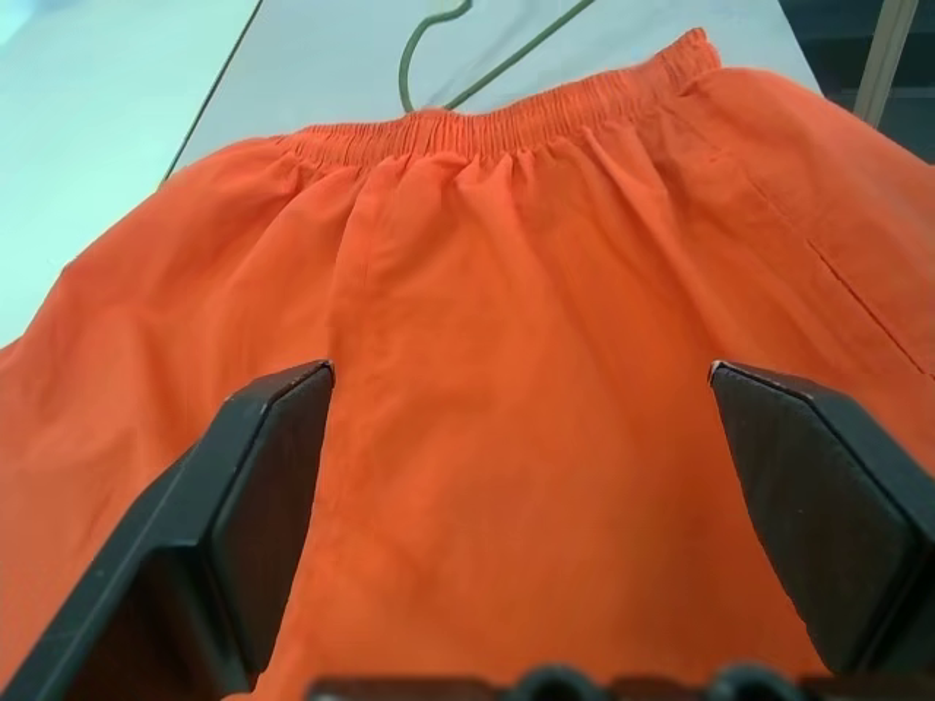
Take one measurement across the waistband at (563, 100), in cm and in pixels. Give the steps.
Actual span ≈ 17.7 cm
Opposite edges: (317, 163), (720, 61)
Span in the image = √((720 - 317)² + (163 - 61)²) = 416 px
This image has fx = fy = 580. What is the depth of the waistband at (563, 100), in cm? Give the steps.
Distance = focal length · actual span / span in the image = 580 · 17.7 / 416 = 24.7 cm
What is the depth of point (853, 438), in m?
0.07
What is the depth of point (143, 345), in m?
0.21
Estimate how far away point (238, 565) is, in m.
0.06
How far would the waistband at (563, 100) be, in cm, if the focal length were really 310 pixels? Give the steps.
Distance = focal length · actual span / span in the image = 310 · 17.7 / 416 = 13.2 cm
